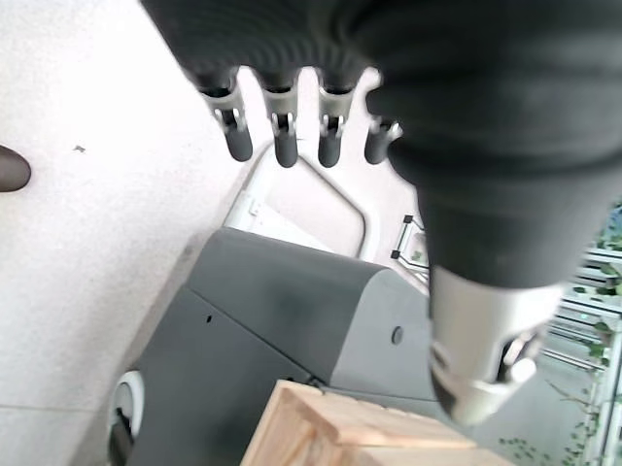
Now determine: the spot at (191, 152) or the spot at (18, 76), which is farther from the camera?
the spot at (191, 152)

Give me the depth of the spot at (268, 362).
approx. 32.3 centimetres

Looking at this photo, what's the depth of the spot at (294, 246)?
approx. 42.1 centimetres

